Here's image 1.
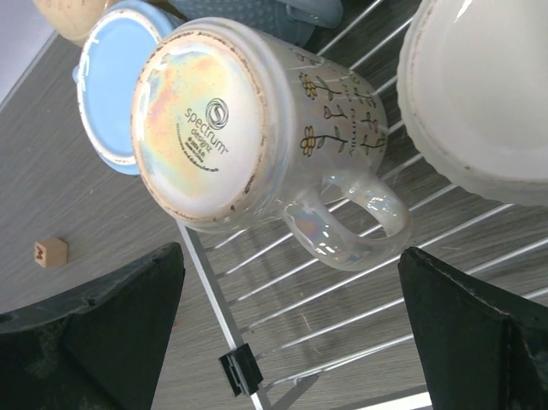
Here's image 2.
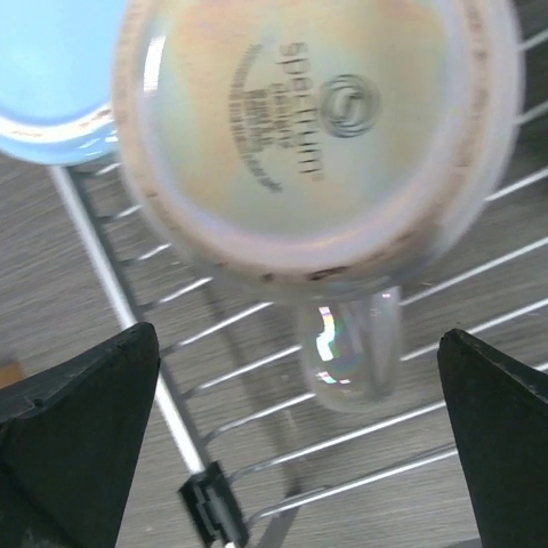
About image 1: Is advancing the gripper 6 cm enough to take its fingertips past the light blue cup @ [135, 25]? No
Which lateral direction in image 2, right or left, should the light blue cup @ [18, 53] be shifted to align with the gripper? Right
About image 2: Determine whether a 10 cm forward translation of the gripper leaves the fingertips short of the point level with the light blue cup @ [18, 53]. No
